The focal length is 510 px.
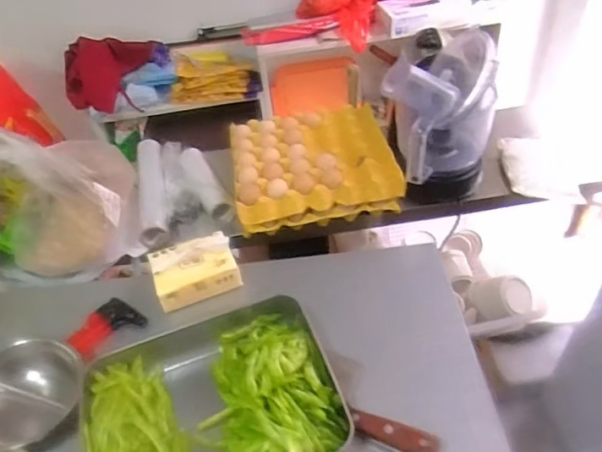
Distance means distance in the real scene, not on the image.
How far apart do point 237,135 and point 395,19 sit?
0.85m

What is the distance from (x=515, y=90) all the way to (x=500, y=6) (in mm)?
274

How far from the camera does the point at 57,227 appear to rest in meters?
0.84

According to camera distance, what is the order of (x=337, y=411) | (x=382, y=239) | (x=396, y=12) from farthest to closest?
(x=396, y=12), (x=382, y=239), (x=337, y=411)

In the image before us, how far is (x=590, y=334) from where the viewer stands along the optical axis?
40.77 inches

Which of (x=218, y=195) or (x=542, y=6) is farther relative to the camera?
(x=542, y=6)

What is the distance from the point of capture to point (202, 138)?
2.21m

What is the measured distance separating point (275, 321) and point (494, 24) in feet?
4.59

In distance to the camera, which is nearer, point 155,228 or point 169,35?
point 155,228

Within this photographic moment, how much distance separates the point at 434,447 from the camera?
1.874 feet

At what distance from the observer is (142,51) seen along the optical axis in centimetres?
172.5

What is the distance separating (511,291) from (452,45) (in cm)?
57.7

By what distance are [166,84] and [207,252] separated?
1111mm

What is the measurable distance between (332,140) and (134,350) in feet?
1.68

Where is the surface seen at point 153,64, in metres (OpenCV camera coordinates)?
(-0.492, -0.537, 1.701)

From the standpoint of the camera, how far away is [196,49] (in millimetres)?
1725

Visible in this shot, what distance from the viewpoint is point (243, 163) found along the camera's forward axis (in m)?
0.94

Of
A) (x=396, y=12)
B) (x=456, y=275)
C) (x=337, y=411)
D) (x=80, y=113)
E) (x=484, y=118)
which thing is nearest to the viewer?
(x=337, y=411)

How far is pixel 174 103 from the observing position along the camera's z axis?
1.71 meters

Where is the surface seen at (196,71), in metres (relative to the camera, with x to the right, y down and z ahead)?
(-0.346, -0.511, 1.691)

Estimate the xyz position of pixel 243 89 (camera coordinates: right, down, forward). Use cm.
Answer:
(-19.0, -44.9, 167.8)

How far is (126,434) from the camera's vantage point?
0.59 metres

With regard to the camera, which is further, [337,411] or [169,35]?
[169,35]
